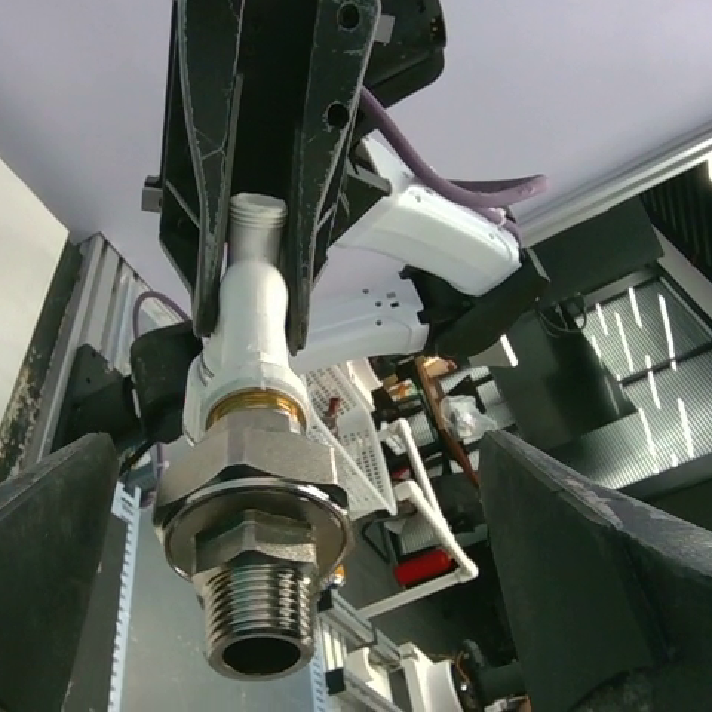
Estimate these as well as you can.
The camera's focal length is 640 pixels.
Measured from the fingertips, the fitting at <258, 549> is 4.0 cm away.
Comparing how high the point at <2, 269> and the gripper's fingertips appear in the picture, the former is higher.
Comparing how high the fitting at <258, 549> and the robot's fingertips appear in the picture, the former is lower.
